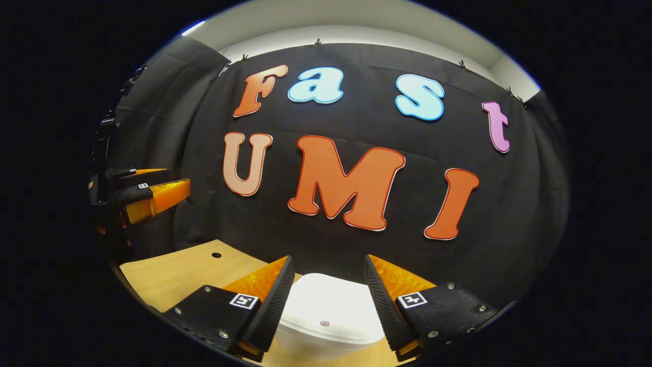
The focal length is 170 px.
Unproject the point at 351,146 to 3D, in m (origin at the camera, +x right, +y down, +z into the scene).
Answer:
(0.082, -0.178, 0.471)

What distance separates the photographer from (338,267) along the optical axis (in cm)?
57.5

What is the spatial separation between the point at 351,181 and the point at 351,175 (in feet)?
0.07

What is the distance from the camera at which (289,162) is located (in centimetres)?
55.1

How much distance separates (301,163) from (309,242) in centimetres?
31.4

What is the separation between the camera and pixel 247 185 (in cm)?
63.1

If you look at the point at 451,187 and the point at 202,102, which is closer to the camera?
the point at 451,187

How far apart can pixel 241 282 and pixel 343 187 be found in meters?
0.43

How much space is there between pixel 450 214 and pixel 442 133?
0.923 feet

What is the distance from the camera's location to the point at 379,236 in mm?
504

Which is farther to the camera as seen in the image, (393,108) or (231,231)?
(231,231)

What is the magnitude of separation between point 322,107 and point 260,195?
1.413ft

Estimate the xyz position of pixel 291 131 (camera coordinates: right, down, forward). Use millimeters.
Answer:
(-111, -265, 526)

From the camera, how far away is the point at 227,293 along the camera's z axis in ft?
0.22

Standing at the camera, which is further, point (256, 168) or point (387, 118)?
point (256, 168)

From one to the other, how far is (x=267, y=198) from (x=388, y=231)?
450mm

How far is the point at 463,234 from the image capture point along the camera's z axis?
407 mm

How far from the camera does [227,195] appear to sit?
69.8 cm

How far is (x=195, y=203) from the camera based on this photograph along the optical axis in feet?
2.54

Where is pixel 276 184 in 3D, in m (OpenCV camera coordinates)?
(-0.171, -0.060, 0.584)

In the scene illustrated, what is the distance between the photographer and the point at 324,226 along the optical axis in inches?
21.87
